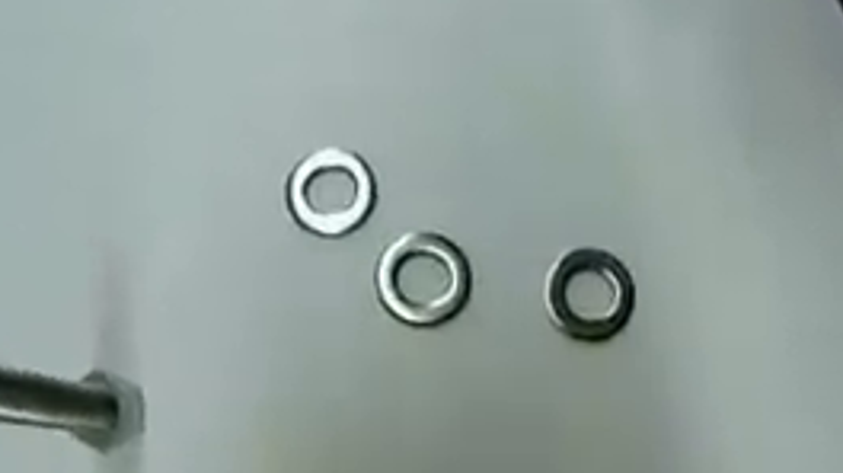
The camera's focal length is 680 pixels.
The range from the camera to the washer at (423, 311) is 0.14 metres.
Measured across, the washer at (423, 311) comes to 0.02 metres.
